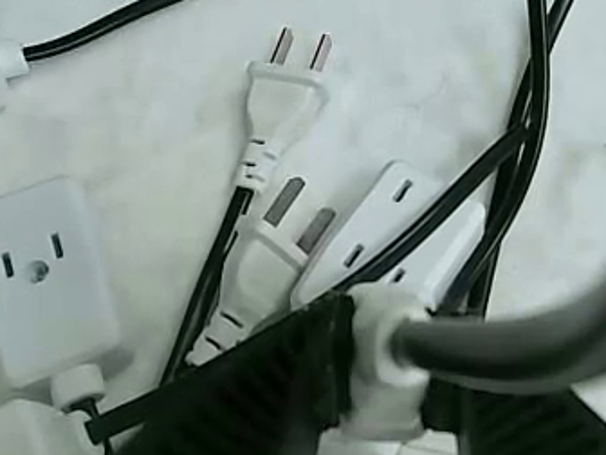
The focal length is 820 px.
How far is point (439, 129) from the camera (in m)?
0.237
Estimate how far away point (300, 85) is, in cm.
24.6
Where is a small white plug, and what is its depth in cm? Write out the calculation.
Position in the image: (287, 98)
Opposite edges: (246, 106), (317, 114)
Size in pixels = √((317 − 246)² + (114 − 106)²) = 71 px
True size ≈ 2.1 cm
Depth = focal length × true size ÷ size in pixels = 820 × 2.1 ÷ 71 = 24.3 cm
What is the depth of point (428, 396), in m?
0.119
